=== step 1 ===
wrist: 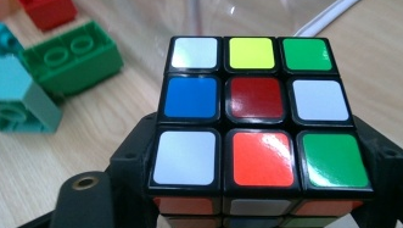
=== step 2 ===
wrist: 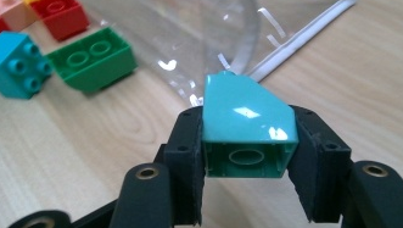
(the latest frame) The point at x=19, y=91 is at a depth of 19 centimetres.
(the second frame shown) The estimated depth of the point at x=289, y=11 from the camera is 24 centimetres.
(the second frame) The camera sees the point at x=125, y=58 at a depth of 19 centimetres.
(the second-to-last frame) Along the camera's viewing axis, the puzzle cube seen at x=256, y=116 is 7 centimetres out.
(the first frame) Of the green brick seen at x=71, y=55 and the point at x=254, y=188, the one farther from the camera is the green brick seen at x=71, y=55.
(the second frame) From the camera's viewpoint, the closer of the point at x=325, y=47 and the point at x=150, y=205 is the point at x=150, y=205.
